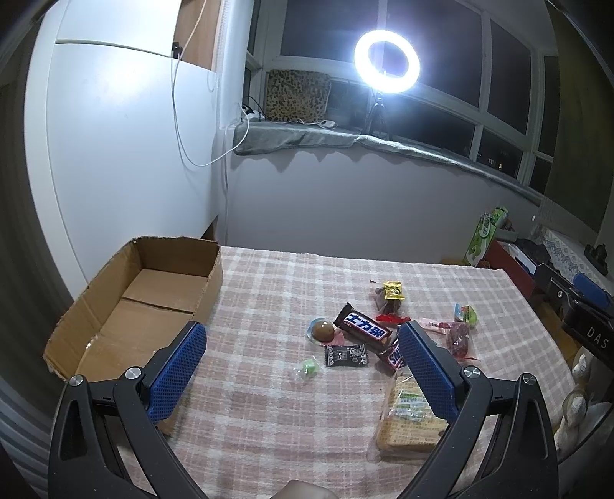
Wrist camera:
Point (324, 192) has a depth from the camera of 78.9 cm.
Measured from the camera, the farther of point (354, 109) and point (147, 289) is point (354, 109).
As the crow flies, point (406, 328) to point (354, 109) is 143.8 cm.
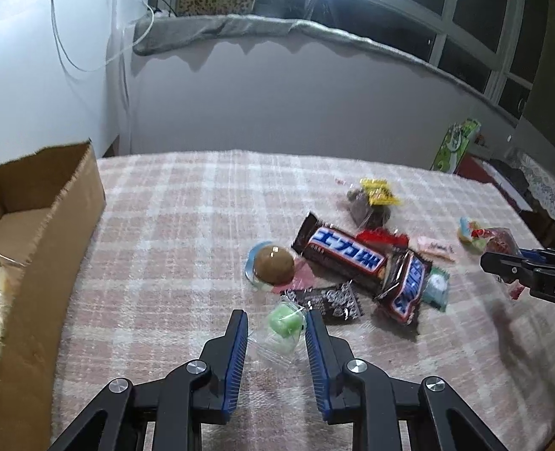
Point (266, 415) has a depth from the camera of 10.7 cm.
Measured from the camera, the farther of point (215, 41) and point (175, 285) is point (215, 41).
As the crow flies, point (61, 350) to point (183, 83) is 65.9 cm.
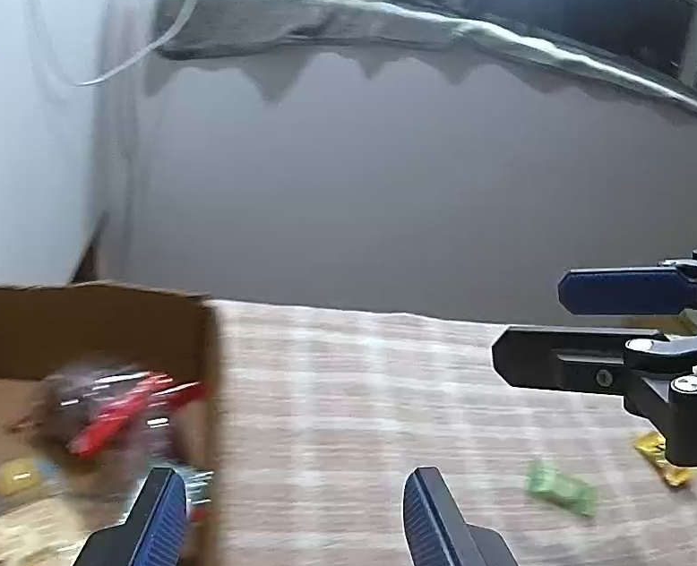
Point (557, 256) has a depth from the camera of 90.0 cm.
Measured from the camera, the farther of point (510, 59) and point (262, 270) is point (262, 270).
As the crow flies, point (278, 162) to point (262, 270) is 17.7 cm.
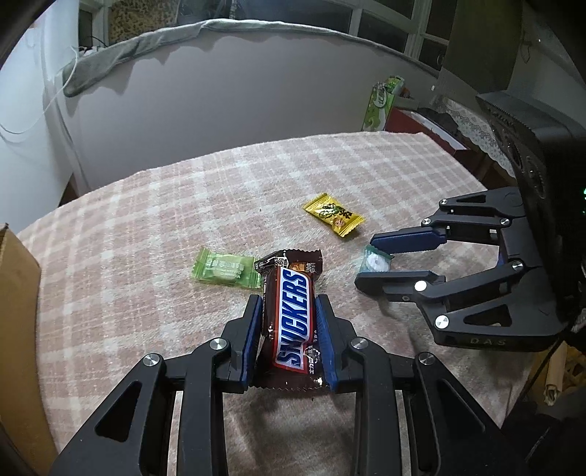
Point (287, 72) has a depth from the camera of 54.0 cm.
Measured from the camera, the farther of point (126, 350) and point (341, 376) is point (126, 350).
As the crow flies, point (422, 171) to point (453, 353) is 25.0 cm.
